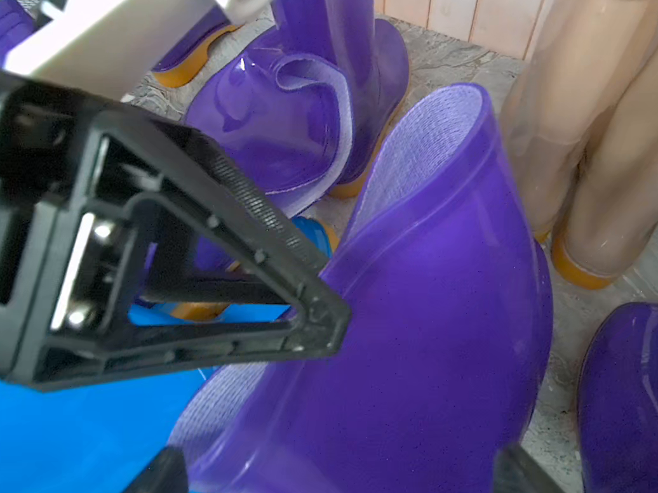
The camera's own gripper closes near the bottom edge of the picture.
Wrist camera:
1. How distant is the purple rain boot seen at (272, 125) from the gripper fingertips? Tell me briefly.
27.1 centimetres, roughly.
